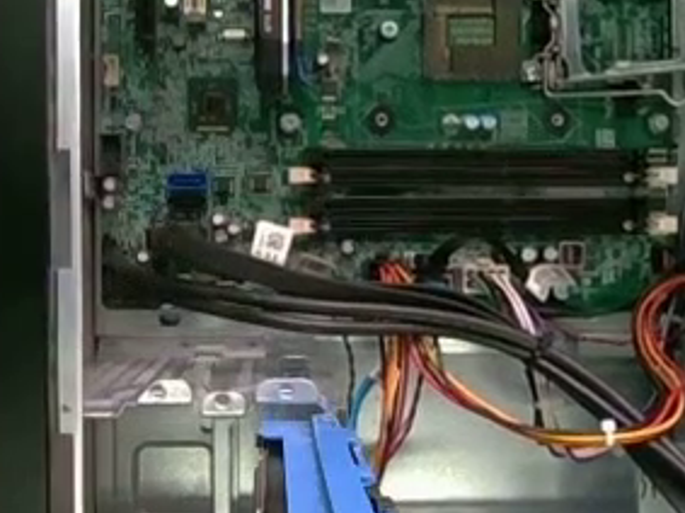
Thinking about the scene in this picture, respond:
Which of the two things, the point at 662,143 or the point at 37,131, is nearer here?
the point at 37,131

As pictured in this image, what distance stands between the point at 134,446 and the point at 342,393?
4.15 inches

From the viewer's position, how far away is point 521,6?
1.349 ft

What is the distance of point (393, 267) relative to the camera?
38.6 centimetres

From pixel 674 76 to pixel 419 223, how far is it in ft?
0.412

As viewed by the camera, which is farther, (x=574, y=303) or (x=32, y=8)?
(x=574, y=303)

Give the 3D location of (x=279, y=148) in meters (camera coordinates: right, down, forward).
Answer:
(-0.027, -0.045, 0.403)

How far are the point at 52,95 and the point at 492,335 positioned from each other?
0.590ft

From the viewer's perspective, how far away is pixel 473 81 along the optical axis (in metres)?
0.410

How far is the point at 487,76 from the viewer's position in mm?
408

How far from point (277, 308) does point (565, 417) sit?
0.123m

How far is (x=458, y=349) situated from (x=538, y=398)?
0.231 ft

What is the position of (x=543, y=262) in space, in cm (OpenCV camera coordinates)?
(8.3, 0.3, 40.5)

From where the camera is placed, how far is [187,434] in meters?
0.418

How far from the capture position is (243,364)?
1.184 feet

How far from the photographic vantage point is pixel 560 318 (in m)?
0.415

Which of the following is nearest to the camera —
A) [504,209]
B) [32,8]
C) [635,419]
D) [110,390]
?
[32,8]

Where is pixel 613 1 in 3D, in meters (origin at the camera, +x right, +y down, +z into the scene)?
(0.114, -0.108, 0.415)

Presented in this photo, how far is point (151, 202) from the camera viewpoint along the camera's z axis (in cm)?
39.9

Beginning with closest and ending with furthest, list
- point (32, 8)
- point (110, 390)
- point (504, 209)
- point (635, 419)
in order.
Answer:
point (32, 8), point (110, 390), point (635, 419), point (504, 209)

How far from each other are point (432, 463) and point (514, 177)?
0.130 meters

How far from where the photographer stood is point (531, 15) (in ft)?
1.352
